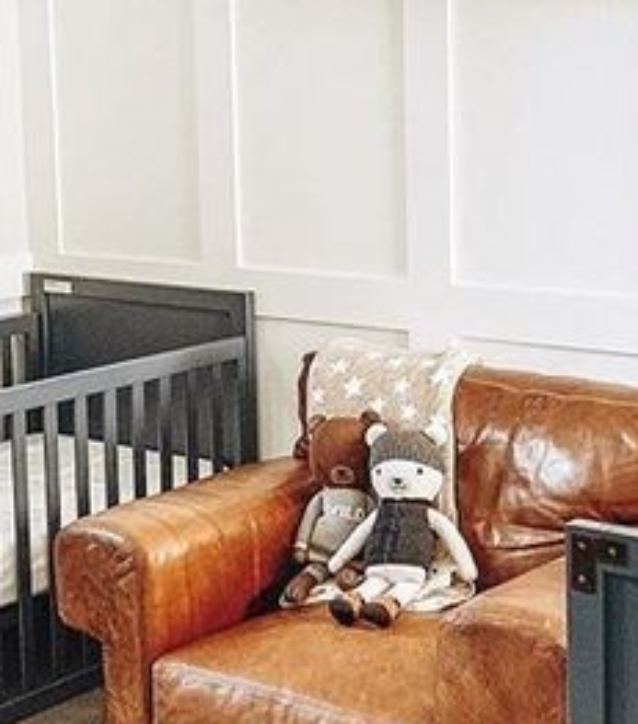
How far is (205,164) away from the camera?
154 inches

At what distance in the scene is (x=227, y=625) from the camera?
313 cm

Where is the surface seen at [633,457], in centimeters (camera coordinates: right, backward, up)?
(53, -299, -16)

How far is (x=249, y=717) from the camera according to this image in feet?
9.20

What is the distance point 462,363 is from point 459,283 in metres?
0.33

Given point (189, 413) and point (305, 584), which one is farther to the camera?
point (189, 413)

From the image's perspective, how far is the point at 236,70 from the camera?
3824mm

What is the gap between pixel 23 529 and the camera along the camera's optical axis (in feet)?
10.8

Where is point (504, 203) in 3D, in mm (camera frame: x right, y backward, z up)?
(367, -3461, 317)

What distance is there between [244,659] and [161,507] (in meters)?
0.35

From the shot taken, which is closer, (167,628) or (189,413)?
(167,628)

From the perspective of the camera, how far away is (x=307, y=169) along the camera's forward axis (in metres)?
3.75

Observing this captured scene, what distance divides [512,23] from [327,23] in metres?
0.45

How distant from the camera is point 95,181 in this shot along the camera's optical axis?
4.15m

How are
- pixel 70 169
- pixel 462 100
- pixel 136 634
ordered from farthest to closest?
pixel 70 169 > pixel 462 100 > pixel 136 634

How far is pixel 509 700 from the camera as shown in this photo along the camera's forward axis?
2465 mm

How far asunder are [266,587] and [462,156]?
3.16ft

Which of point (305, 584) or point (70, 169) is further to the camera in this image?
point (70, 169)

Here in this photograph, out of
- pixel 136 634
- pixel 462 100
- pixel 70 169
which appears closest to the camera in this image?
pixel 136 634

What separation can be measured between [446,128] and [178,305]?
805mm

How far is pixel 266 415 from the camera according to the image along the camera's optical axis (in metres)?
3.92

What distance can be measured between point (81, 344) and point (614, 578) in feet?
7.91

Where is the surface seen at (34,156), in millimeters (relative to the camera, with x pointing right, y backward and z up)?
(-709, -4265, 513)
